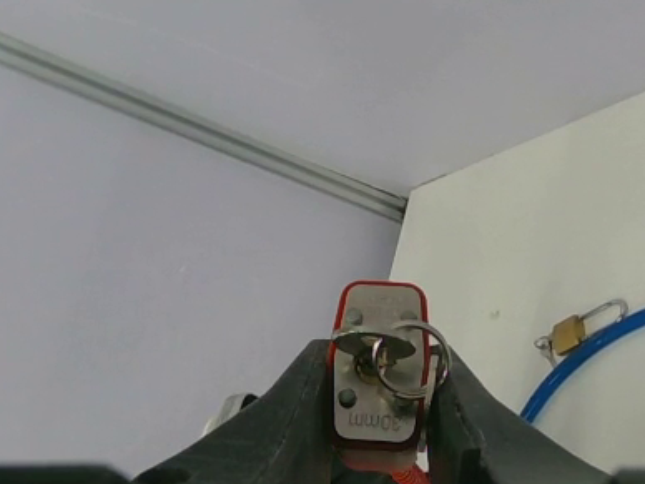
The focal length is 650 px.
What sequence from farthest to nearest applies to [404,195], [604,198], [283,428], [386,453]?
1. [404,195]
2. [604,198]
3. [386,453]
4. [283,428]

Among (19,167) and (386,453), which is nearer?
(386,453)

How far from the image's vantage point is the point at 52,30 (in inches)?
31.19

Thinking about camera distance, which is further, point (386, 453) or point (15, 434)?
point (15, 434)

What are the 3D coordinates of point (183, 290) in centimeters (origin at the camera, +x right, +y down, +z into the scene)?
(-18.8, 6.7, 90.9)

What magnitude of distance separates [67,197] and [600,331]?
673 millimetres

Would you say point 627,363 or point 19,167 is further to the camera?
point 19,167

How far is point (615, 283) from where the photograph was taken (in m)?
0.522

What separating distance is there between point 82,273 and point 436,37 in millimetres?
543

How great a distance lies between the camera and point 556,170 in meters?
0.653

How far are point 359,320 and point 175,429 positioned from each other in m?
0.811

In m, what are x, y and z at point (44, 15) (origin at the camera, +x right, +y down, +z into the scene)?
(-0.308, -0.251, 0.767)

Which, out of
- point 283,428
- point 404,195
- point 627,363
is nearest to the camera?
point 283,428

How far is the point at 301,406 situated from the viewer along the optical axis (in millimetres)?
103

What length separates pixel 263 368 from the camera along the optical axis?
0.933 m

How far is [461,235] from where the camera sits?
31.09 inches

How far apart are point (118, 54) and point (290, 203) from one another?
309 mm

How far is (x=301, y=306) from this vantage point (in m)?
0.966

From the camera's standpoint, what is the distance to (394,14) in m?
0.576

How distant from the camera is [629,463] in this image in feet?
1.468

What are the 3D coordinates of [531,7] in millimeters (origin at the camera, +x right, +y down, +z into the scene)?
(167, -187, 515)

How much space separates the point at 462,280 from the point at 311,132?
0.283 meters

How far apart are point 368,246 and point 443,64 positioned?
1.412ft
